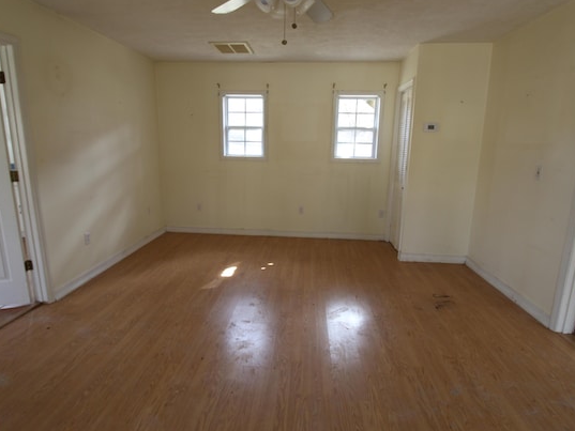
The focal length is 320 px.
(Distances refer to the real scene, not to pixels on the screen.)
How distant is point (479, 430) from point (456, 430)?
4.5 inches

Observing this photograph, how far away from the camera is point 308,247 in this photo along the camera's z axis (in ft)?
15.1

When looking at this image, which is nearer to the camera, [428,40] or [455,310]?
[455,310]

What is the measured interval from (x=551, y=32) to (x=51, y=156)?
4404 millimetres

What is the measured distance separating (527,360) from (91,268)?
3949mm

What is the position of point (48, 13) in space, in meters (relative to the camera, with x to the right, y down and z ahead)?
(-2.07, -1.75, 2.69)

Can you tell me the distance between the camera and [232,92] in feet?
15.4

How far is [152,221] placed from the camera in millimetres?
4785

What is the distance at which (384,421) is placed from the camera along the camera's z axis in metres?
1.70

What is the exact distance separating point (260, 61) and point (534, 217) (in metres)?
3.79

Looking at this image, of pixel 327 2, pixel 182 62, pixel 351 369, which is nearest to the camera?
pixel 351 369

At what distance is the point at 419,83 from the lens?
3707 millimetres

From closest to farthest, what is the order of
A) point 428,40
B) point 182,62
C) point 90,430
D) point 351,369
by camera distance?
point 90,430 < point 351,369 < point 428,40 < point 182,62

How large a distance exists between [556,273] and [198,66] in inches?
190

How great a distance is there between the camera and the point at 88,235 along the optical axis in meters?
3.30

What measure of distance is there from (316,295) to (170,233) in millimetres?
3005

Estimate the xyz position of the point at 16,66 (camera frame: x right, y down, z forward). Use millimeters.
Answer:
(-2105, -1155, 2408)

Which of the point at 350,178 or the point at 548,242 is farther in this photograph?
the point at 350,178

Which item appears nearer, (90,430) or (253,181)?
(90,430)

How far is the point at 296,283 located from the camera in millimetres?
3377

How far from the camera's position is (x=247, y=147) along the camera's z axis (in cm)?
488

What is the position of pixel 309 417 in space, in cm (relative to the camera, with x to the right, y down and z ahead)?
(12, 108, 171)

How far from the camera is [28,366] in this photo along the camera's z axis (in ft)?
6.56
